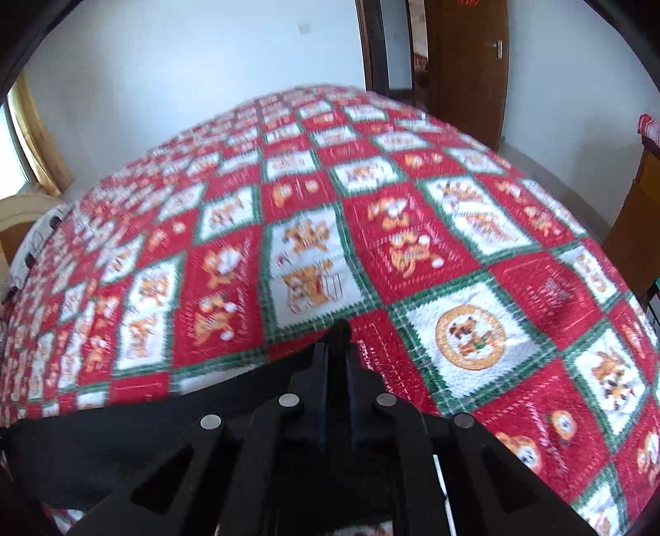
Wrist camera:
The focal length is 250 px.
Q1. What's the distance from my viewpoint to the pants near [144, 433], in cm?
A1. 13.3 cm

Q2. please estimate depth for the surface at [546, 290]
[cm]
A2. 15.6 cm

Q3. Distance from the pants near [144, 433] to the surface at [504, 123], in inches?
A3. 93.5 in

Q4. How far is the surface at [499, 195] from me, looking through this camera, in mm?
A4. 254 mm

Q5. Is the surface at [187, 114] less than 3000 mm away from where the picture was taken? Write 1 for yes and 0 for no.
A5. 1

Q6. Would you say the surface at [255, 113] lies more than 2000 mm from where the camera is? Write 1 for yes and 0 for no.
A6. 0

